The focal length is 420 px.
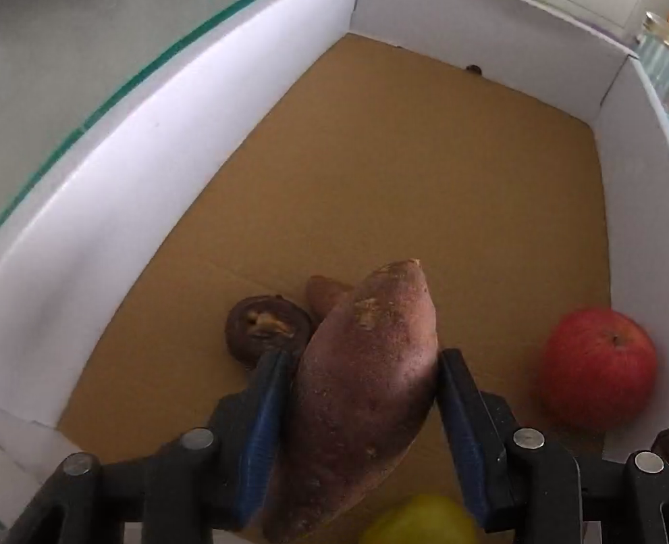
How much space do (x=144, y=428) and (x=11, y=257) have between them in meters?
0.104

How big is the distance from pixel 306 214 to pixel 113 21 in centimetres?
196.3

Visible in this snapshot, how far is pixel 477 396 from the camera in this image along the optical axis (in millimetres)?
93

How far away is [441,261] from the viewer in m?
0.253

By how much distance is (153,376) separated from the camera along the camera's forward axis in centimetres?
19.6

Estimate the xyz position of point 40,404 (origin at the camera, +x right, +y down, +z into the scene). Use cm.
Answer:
(-14.4, 6.6, 15.8)

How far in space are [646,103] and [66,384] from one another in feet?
1.463

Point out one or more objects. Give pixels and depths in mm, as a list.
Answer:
- reddish-brown sweet potato [358, 399]: 100 mm
- dark round fruit [266, 327]: 196 mm
- white-walled box [202, 87]: 207 mm
- red apple [597, 365]: 170 mm

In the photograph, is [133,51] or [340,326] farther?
[133,51]

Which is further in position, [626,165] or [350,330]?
[626,165]

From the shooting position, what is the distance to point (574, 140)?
34.8 cm

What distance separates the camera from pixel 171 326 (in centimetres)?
21.1

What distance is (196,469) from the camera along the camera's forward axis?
0.072 meters

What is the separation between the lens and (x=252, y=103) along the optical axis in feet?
0.903

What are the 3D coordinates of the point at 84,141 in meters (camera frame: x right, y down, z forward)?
(-0.108, -0.054, 0.149)

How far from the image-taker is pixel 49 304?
0.501 ft

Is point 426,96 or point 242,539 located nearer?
point 242,539

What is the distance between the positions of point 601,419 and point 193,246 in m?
0.245
